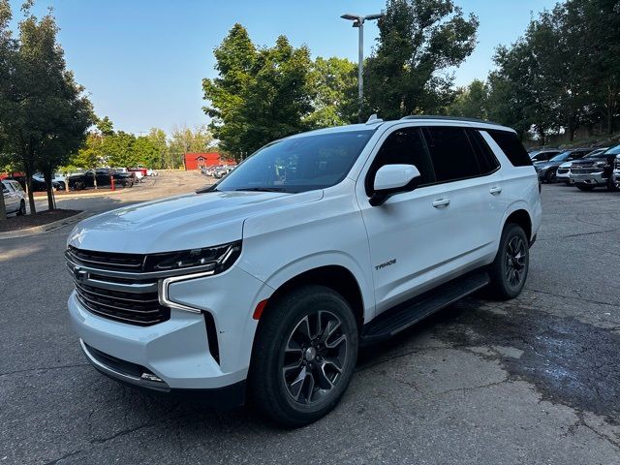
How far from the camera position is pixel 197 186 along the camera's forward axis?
39.8 metres

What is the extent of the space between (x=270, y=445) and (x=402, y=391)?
1041 mm

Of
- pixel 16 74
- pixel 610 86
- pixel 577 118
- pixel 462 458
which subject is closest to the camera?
pixel 462 458

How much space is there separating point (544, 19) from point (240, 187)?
147 ft

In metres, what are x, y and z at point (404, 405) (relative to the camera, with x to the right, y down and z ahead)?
(0.63, 1.16, 2.98)

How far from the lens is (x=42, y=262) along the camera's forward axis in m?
8.51

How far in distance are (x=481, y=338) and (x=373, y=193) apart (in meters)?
1.86

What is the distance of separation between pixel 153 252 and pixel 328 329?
1192 mm

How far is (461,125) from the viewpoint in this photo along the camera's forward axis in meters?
4.45

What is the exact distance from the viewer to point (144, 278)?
2.29m

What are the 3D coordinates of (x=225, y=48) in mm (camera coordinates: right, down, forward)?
(-5405, -11705, 28375)

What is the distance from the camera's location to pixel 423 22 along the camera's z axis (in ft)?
65.9

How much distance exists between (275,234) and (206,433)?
1.33m

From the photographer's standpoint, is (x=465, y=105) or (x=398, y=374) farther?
(x=465, y=105)

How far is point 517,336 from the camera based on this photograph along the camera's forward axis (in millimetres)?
4020

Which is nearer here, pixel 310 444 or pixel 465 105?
pixel 310 444

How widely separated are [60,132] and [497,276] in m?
17.1

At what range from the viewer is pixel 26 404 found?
3199 millimetres

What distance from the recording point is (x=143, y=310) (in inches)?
93.0

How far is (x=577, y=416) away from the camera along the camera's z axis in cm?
279

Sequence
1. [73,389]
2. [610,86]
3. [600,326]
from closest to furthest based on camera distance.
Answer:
1. [73,389]
2. [600,326]
3. [610,86]

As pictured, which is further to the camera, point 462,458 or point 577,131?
point 577,131

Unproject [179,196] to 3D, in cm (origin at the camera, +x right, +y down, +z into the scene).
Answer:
(-112, -31, 383)
